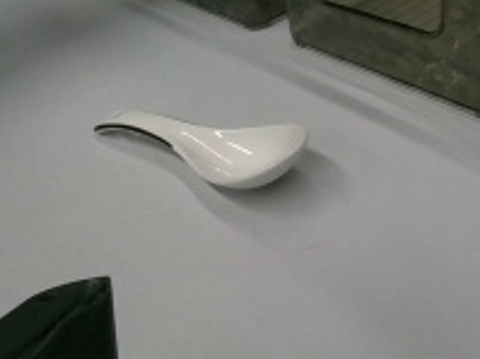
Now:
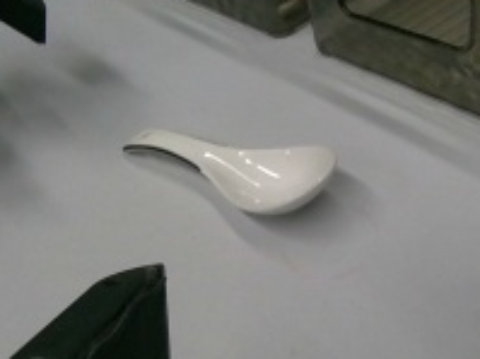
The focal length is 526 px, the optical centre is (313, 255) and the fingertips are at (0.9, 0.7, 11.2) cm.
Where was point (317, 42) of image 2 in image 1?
[292, 33]
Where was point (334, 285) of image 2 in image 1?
[302, 256]
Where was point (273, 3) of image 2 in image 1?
out of view
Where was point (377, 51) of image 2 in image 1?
[351, 41]
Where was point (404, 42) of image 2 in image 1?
[377, 30]
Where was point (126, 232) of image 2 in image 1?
[94, 207]
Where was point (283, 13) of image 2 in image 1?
[260, 5]
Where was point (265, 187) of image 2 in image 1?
[236, 162]
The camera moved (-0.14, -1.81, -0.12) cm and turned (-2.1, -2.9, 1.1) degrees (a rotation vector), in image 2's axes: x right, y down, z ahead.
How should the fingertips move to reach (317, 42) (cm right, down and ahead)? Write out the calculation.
In image 1: (292, 33)
Lens distortion: small
Corrected for the turn = (292, 33) rotated by (2.1, 2.9, -1.1) degrees = (314, 10)
Disparity in y = 10 - 42 = -32 px
Pixels from centre = 10 - 255 = -245 px
Depth = (focal length * move down - pixels from centre * move ahead) / disparity = (526 * (-1.81) - (-245) * (-0.12)) / (-32) = (-952.06 - 29.4) / (-32) = -981.46 / (-32) = 30.7 cm
Right of the camera = (x - centre x) * depth / focal length = (317 - 313) * 30.7 / 526 = 0.2 cm
Down from the camera = (y - centre y) * depth / focal length = (42 - 255) * 30.7 / 526 = -12.4 cm
Offset = (right, down, depth) - fingertips = (0.2, -12.4, 30.7) - (0.9, 0.7, 11.2) = (-0.7, -13.1, 19.5) cm
Between the fingers? no
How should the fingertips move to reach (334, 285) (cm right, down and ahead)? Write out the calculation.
In image 1: (302, 256)
Lens distortion: small
Corrected for the turn = (302, 256) rotated by (2.1, 2.9, -1.1) degrees = (328, 237)
Disparity in y = 237 - 285 = -48 px
Pixels from centre = 237 - 255 = -18 px
Depth = (focal length * move down - pixels from centre * move ahead) / disparity = (526 * (-1.81) - (-18) * (-0.12)) / (-48) = (-952.06 - 2.16) / (-48) = -954.22 / (-48) = 19.9 cm
Right of the camera = (x - centre x) * depth / focal length = (334 - 313) * 19.9 / 526 = 0.8 cm
Down from the camera = (y - centre y) * depth / focal length = (285 - 255) * 19.9 / 526 = 1.1 cm
Offset = (right, down, depth) - fingertips = (0.8, 1.1, 19.9) - (0.9, 0.7, 11.2) = (-0.1, 0.4, 8.7) cm
Between the fingers? no
